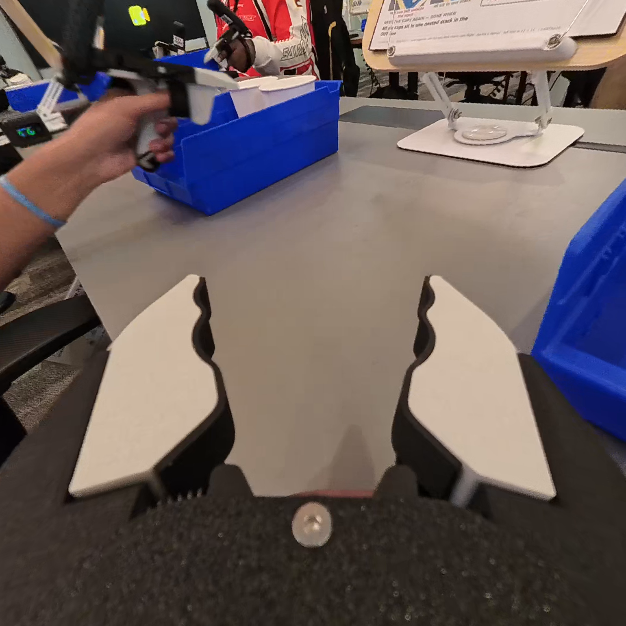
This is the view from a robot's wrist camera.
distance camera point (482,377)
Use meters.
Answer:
~0.080m
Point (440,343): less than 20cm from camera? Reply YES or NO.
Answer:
YES
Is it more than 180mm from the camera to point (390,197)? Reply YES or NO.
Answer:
YES
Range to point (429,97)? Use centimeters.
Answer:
~341.4cm
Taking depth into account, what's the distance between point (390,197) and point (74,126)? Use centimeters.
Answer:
~36.7cm
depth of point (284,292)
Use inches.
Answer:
~11.8in
